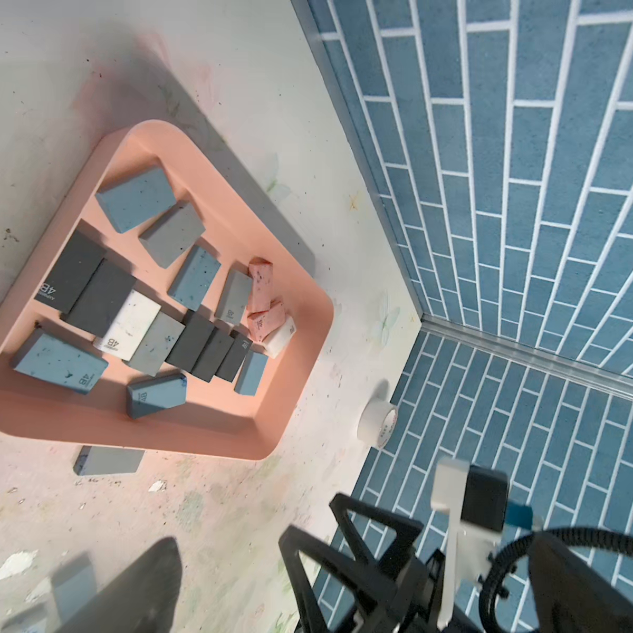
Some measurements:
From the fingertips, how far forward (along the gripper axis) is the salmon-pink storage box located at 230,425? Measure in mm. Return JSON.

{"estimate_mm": 245}

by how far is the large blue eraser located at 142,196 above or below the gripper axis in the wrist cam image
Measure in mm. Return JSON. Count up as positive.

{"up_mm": 61}

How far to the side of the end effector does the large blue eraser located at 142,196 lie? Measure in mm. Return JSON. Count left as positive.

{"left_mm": 140}

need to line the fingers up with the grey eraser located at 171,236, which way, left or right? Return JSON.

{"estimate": "left"}

